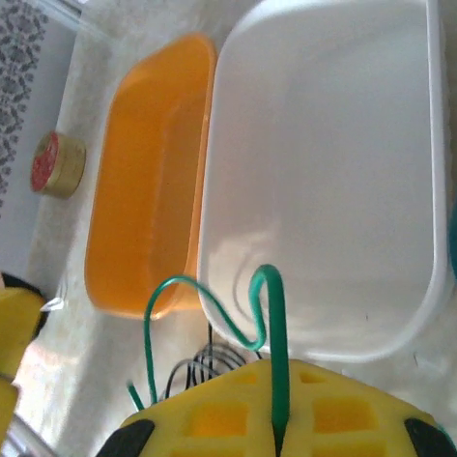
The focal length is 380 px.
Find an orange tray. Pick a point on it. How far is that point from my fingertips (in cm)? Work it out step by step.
Where the fingertips would meet: pixel (274, 379), depth ≈ 9.3 cm
Orange tray: pixel (146, 219), depth ≈ 41.1 cm
Forward = object depth - fingertip depth = 41.1 - 9.3 = 31.8 cm
Right of the fingertips ≈ -13.6 cm
Down from the fingertips ≈ -5.3 cm
Distance = sqrt(forward^2 + right^2 + down^2) = sqrt(31.8^2 + (-13.6)^2 + (-5.3)^2) = 35.0 cm
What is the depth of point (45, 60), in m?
0.710
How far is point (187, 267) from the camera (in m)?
0.269
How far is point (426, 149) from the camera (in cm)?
24.0
